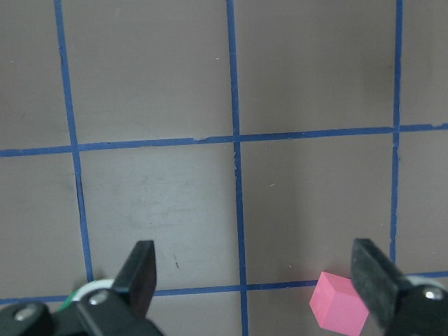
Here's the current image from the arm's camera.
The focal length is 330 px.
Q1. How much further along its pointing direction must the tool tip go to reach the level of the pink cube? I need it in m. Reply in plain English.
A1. Roughly 0.264 m ahead of the tips.

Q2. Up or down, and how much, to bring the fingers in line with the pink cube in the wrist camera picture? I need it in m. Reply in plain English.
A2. Approximately 0.222 m down.

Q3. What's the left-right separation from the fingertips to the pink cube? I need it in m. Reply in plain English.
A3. About 0.137 m right.

